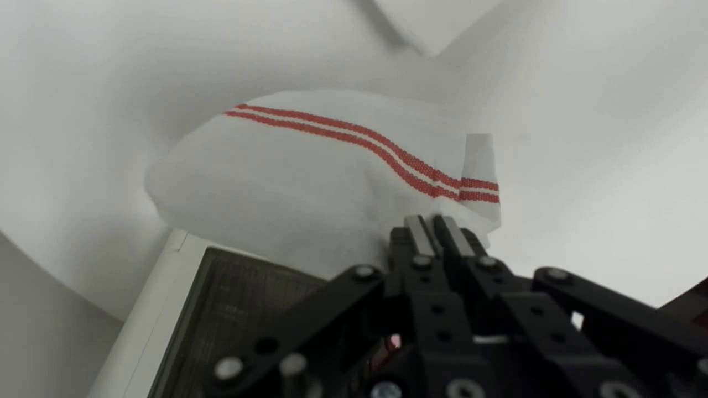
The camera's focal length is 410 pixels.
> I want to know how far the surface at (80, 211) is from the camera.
0.43 meters
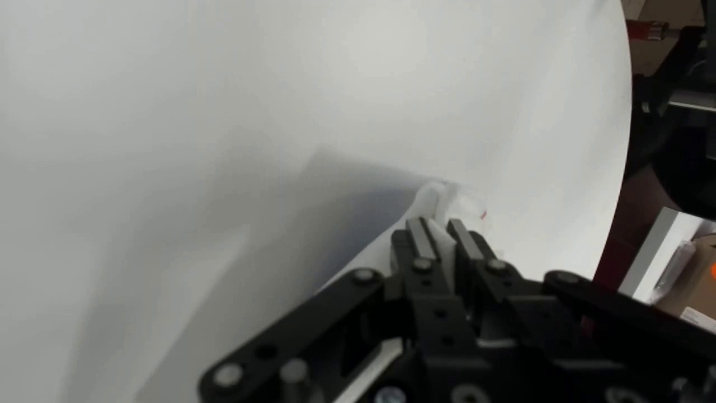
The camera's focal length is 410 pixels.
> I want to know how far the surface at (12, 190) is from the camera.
0.13 meters
